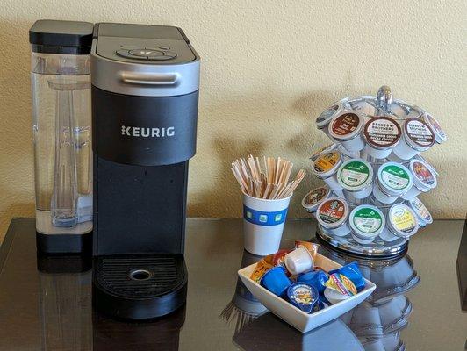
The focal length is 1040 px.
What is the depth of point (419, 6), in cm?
149.2
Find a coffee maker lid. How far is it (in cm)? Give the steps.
Position in the image: (143, 60)
Edge pixels: (91, 52), (198, 69)
Size in pixels = √((198 - 91)² + (69 - 52)²) = 108 px
Actual size ≈ 12.0 cm
Depth = focal length × actual size / size in pixels = 1040 × 12.0 / 108 = 115.6 cm
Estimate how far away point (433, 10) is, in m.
1.499
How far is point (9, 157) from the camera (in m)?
1.481
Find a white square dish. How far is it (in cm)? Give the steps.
Position in the image: (298, 313)
Edge pixels: (247, 287), (362, 301)
Size in pixels = √((362 - 247)² + (301 - 287)²) = 116 px
Actual size ≈ 13.9 cm
Depth = focal length × actual size / size in pixels = 1040 × 13.9 / 116 = 124.6 cm
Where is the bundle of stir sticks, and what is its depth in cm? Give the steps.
Position in the image: (266, 177)
Edge pixels: (232, 171), (299, 182)
Size in pixels = √((299 - 232)² + (182 - 171)²) = 68 px
Actual size ≈ 9.3 cm
Depth = focal length × actual size / size in pixels = 1040 × 9.3 / 68 = 142.2 cm
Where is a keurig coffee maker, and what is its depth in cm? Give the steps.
Position in the image: (140, 165)
Edge pixels: (138, 318), (146, 25)
Size in pixels = √((146 - 138)² + (318 - 25)²) = 293 px
Actual size ≈ 34.7 cm
Depth = focal length × actual size / size in pixels = 1040 × 34.7 / 293 = 123.2 cm
